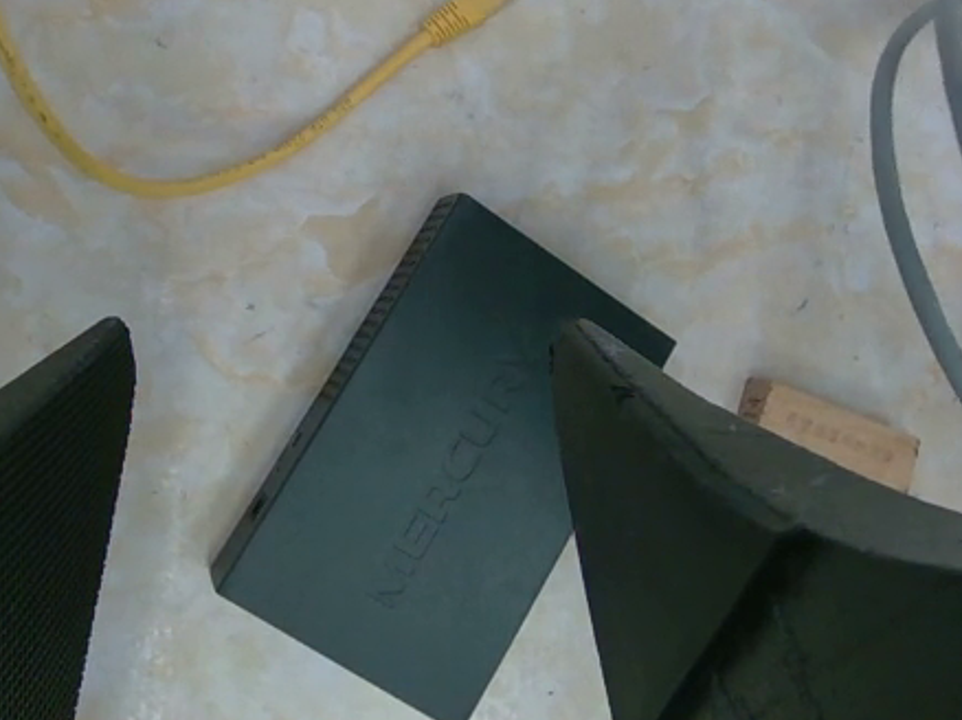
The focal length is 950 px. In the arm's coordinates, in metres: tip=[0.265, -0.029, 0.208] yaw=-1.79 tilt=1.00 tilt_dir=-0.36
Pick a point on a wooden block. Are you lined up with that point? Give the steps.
Wooden block: pixel (842, 435)
Where the gripper would land if it went straight down: (221, 338)
Offset right in the picture: about 0.245 m
Offset up in the picture: about -0.038 m
Picture right, in the arm's axes = (cos(yaw), sin(yaw)) = (cos(-1.79), sin(-1.79)) = (-0.217, -0.976)
Picture up, in the arm's axes = (-sin(yaw), cos(yaw)) = (0.976, -0.217)
Move = offset right * picture right + offset up * picture up = 0.245 * (-0.217, -0.976) + (-0.038) * (0.976, -0.217) = (-0.090, -0.231) m
Goal = tip + move = (0.265, -0.029) + (-0.090, -0.231) = (0.175, -0.260) m
Distance to move = sqrt((-0.090)^2 + (-0.231)^2) = 0.248 m
Lined up (within 0.02 m)? 0.248 >= 0.02, so no
